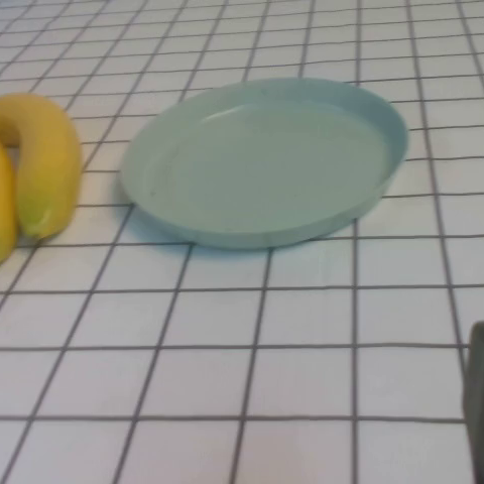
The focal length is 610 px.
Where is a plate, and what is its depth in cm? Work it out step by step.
Pixel: (272, 161)
Opposite edges: (121, 179), (407, 148)
Span in pixels = sqrt((407 - 121)^2 + (179 - 148)^2) = 288 px
Actual span ≈ 18.5 cm
Depth = focal length * actual span / span in pixels = 610 * 18.5 / 288 = 39.2 cm
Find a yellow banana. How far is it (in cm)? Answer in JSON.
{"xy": [28, 121], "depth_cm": 40.3}
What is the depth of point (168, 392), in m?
0.283
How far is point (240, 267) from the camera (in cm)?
34.5
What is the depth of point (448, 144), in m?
0.427
